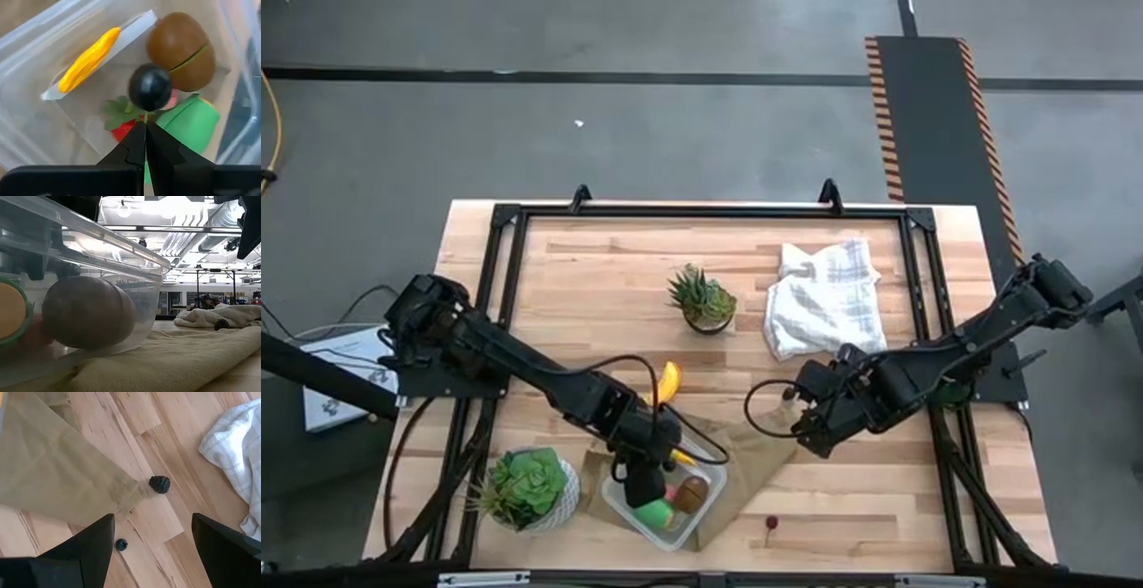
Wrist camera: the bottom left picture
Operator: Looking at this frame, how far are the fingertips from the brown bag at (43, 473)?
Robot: 18.3 centimetres
